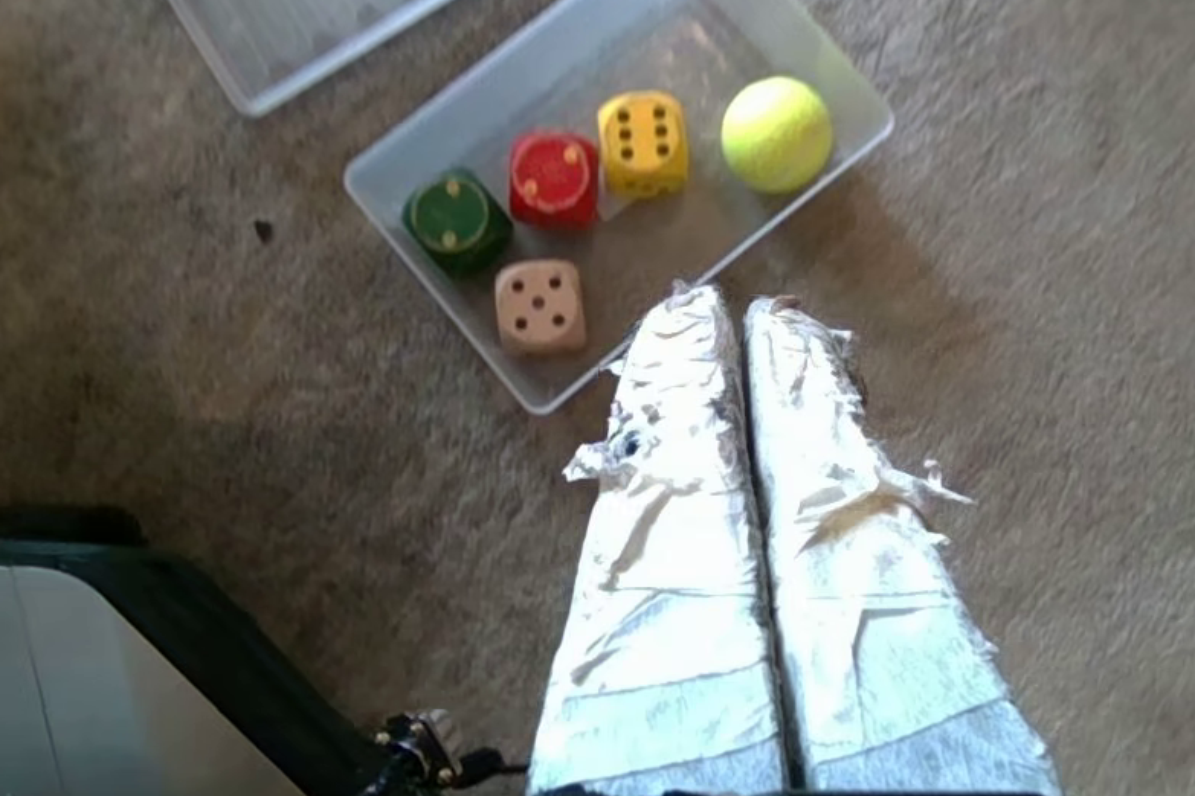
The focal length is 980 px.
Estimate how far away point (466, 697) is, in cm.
60.8
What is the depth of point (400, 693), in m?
0.61
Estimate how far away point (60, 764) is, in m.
0.36
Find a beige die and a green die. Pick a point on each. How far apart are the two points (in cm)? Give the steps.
Beige die: at (539, 305), depth ≈ 57.5 cm
Green die: at (454, 221), depth ≈ 57.5 cm
Gap in the image plane ≈ 7.1 cm
Depth gap = 57.5 - 57.5 = 0.0 cm
Total distance = sqrt(gap in the image plane^2 + depth gap^2) = sqrt(7.1^2 + 0.0^2) = 7.1 cm
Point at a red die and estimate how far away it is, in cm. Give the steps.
Location: (551, 179)
Edges: (552, 230), (557, 132)
Apparent span = sqrt((557 - 552)^2 + (230 - 132)^2) = 98 px
Actual span ≈ 5.7 cm
Depth = focal length * actual span / apparent span = 980 * 5.7 / 98 = 57.0 cm
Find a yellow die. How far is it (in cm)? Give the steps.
Location: (643, 142)
Edges: (639, 91), (648, 199)
Apparent span = sqrt((648 - 639)^2 + (199 - 91)^2) = 108 px
Actual span ≈ 6.4 cm
Depth = focal length * actual span / apparent span = 980 * 6.4 / 108 = 58.1 cm
